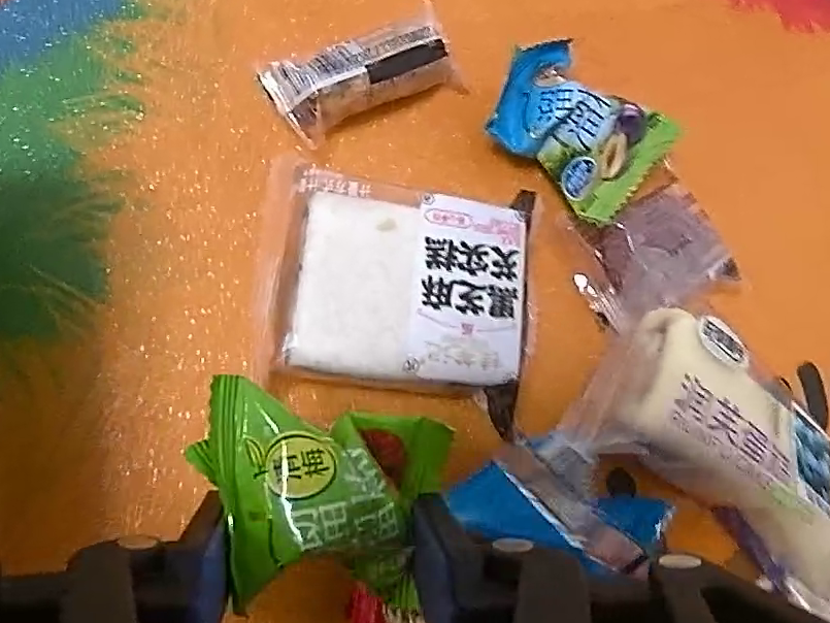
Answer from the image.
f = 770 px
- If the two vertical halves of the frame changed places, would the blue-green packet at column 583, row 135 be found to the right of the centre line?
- No
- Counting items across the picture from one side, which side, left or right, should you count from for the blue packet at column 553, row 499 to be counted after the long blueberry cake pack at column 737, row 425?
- Right
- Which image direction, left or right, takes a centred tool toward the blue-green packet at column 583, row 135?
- Right
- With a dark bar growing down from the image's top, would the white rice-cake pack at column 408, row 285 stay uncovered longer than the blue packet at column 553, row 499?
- No
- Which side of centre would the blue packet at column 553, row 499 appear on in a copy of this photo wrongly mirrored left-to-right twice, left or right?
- Right
